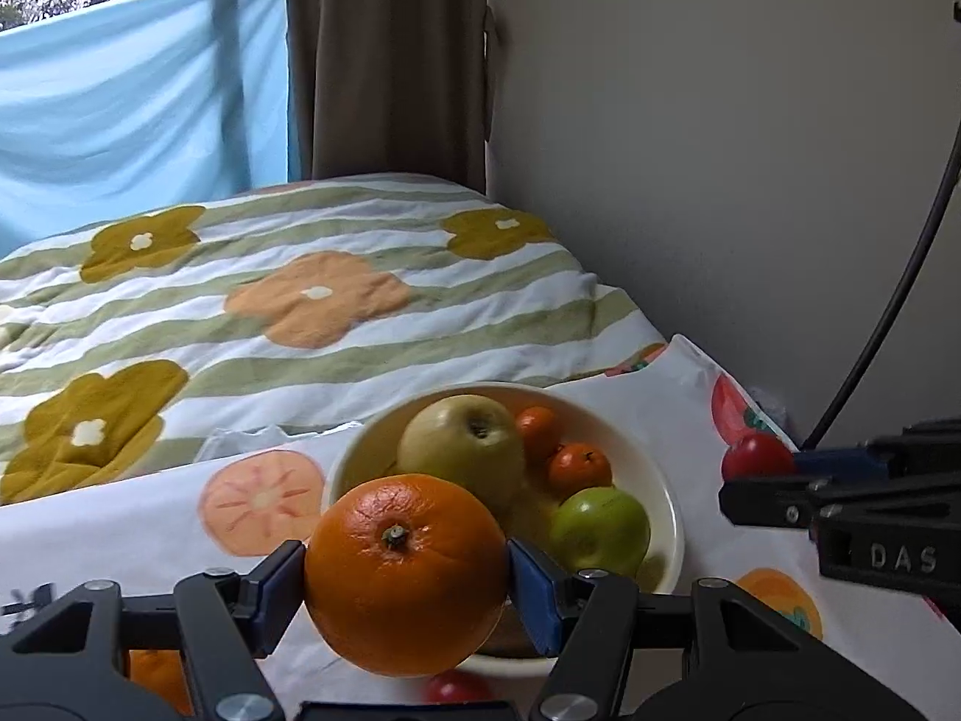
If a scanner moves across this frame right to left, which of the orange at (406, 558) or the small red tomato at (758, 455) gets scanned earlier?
The small red tomato.
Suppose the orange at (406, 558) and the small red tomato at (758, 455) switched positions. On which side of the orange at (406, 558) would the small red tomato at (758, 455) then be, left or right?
Left.
